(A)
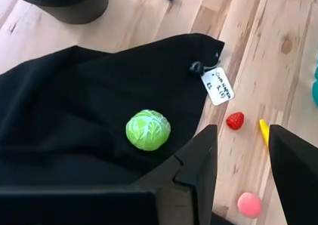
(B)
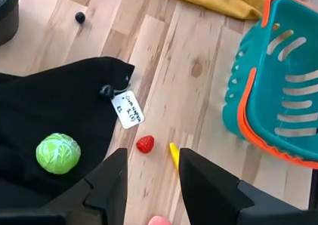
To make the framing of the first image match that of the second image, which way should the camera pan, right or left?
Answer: Right.
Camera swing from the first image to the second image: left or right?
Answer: Right.
